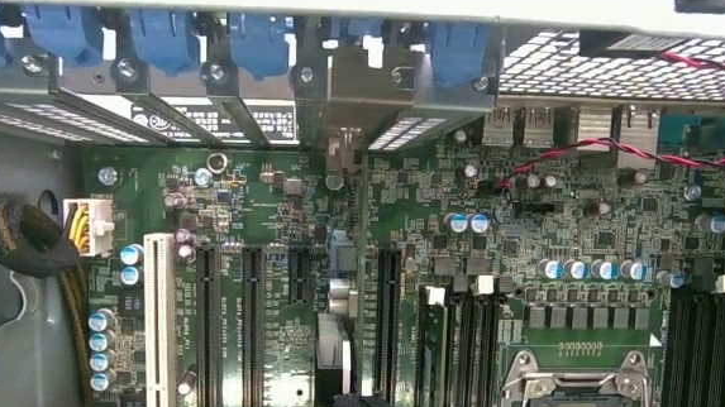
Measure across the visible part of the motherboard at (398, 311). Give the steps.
Actual span ≈ 27.9 cm
Edge pixels: (92, 296), (682, 326)
Span in pixels = √((682 − 92)² + (326 − 296)²) = 591 px
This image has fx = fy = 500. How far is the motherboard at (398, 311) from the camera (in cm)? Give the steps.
Distance = focal length × actual span / span in pixels = 500 × 27.9 / 591 = 23.6 cm
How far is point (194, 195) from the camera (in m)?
0.222
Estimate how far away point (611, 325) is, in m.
0.237
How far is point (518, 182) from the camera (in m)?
0.227
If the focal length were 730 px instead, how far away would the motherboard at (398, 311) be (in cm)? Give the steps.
Distance = focal length × actual span / span in pixels = 730 × 27.9 / 591 = 34.5 cm
